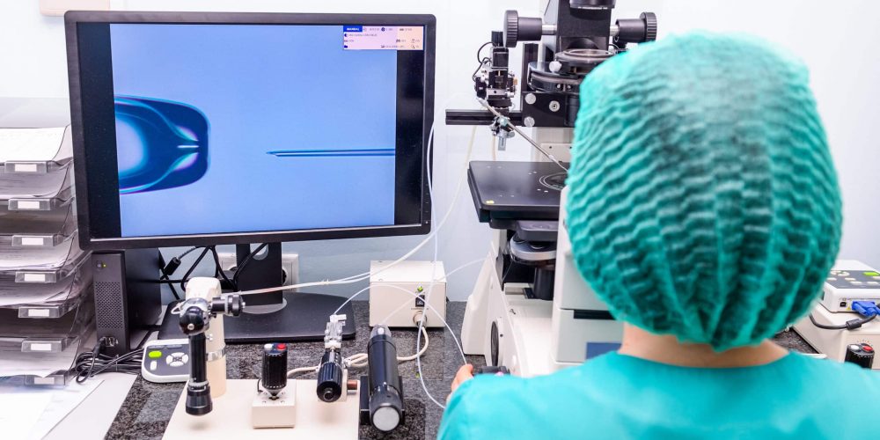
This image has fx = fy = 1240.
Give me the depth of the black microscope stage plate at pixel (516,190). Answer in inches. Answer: 63.7 inches
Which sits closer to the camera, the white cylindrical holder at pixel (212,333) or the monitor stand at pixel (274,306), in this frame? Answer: The white cylindrical holder
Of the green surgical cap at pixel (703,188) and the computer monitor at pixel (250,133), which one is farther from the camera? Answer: The computer monitor
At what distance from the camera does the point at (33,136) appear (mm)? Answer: 1670 millimeters
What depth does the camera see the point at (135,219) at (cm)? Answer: 168.9 centimeters
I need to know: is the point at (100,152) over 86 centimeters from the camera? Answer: Yes
